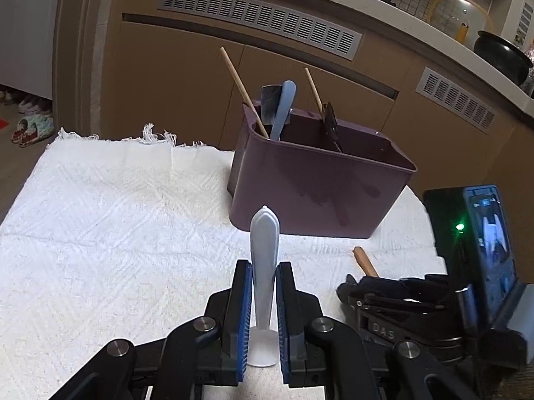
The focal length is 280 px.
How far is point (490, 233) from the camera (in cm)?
12.3
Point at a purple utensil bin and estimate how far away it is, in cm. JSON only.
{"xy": [321, 192], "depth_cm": 26.8}
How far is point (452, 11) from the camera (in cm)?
86.5
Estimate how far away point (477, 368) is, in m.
0.102
